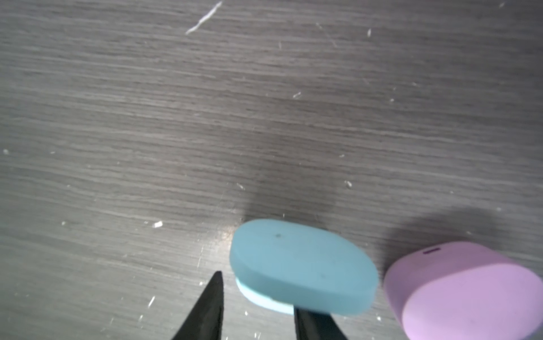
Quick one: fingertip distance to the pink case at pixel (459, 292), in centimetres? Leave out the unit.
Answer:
8.8
